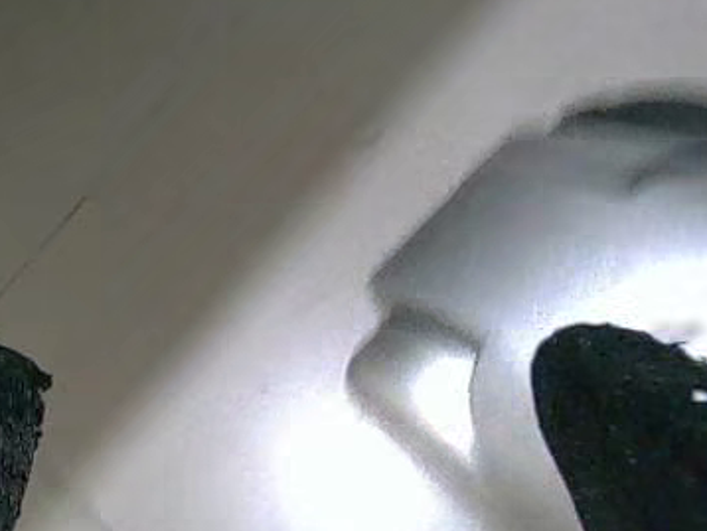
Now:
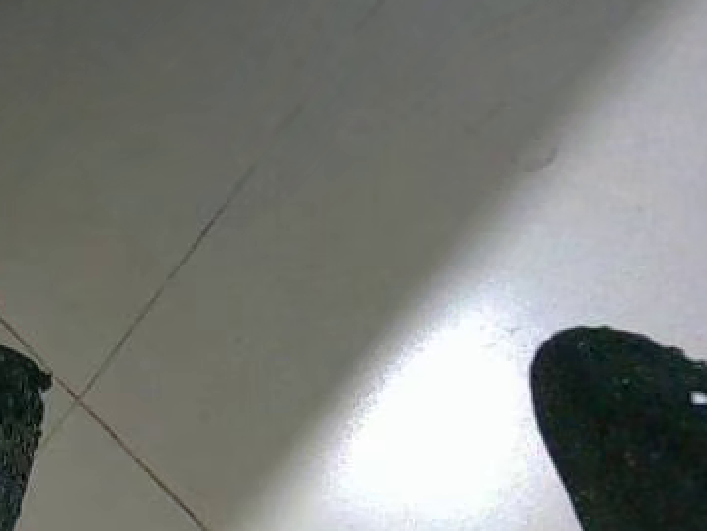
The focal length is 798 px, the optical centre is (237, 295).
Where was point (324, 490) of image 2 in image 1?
[159, 432]
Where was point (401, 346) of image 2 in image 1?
[239, 302]
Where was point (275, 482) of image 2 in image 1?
[115, 426]
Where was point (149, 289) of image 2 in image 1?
[22, 256]
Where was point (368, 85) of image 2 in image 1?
[230, 76]
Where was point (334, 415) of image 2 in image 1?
[175, 365]
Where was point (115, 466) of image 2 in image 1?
out of view
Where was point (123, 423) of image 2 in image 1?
out of view
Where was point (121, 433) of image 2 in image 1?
out of view
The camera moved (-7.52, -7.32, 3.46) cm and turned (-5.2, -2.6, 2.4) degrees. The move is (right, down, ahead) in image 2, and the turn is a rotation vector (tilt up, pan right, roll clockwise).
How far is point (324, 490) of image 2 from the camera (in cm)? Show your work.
Same point in image 1: (159, 432)
Lens distortion: small
Corrected for the turn = (159, 432) rotated by (5.2, 2.6, -2.4) degrees = (200, 360)
Parallax in y = 360 - 490 = -130 px
Pixels from centre = 360 - 295 = 65 px
Depth = (focal length · move down - pixels from centre · move ahead) / parallax = (798 · (-7.32) - 65 · 3.46) / (-130) = (-5841.36 - 224.9) / (-130) = -6066.26 / (-130) = 46.7 cm
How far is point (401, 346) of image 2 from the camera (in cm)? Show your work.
Same point in image 1: (239, 302)
Lens distortion: small
Corrected for the turn = (239, 302) rotated by (5.2, 2.6, -2.4) degrees = (274, 229)
Parallax in x = 274 - 401 = -127 px
Pixels from centre = 274 - 237 = 37 px
Depth = (focal length · move right - pixels from centre · move ahead) / parallax = (798 · (-7.52) - 37 · 3.46) / (-127) = (-6000.96 - 128.02) / (-127) = -6128.98 / (-127) = 48.3 cm
